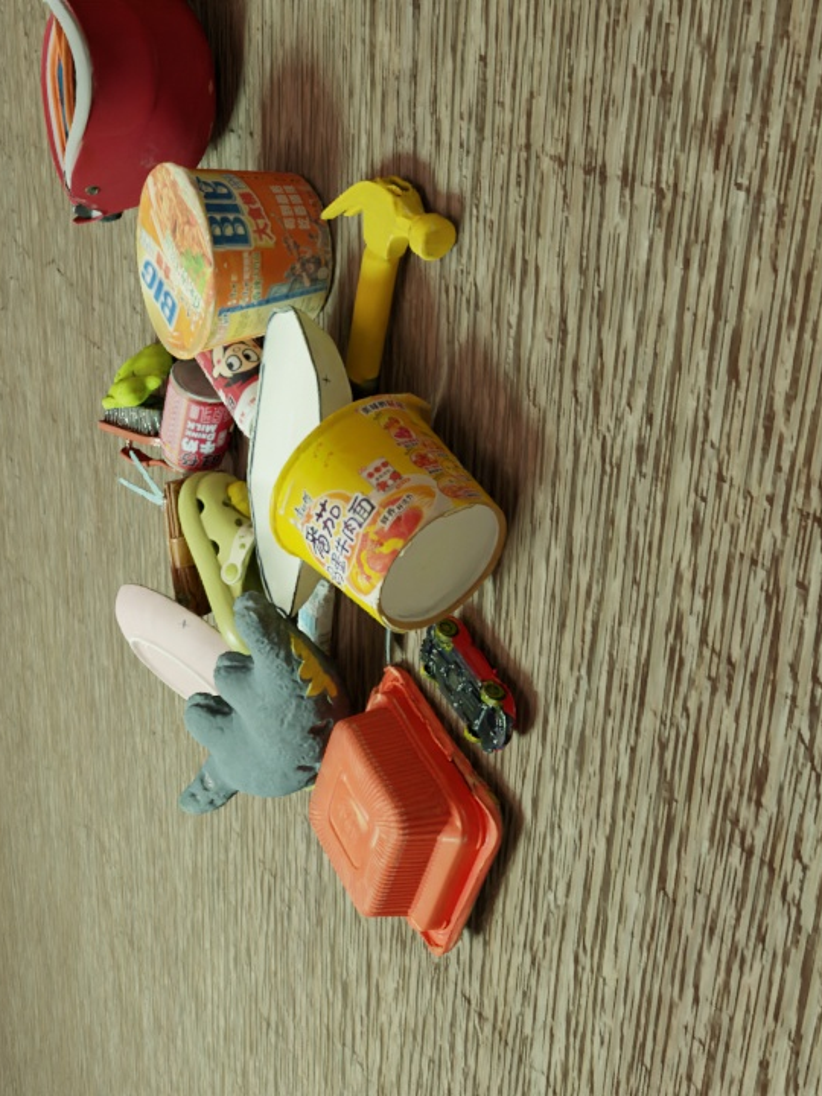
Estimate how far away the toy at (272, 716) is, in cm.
117.8
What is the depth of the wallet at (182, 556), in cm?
130.6
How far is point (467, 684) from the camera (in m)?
0.964
